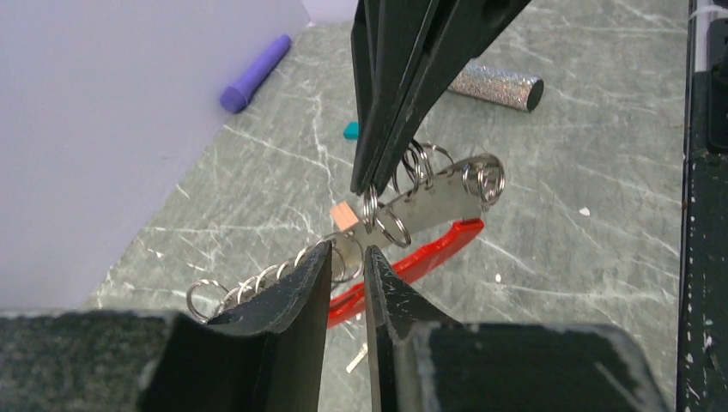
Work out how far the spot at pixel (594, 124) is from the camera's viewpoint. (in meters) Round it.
0.41 m.
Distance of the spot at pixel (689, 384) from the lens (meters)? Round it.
0.25 m.
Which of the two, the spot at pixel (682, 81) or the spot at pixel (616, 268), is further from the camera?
The spot at pixel (682, 81).
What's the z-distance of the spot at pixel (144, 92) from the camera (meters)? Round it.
0.60 m.
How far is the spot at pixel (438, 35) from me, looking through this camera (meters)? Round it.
0.12 m.
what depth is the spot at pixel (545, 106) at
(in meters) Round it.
0.45 m.
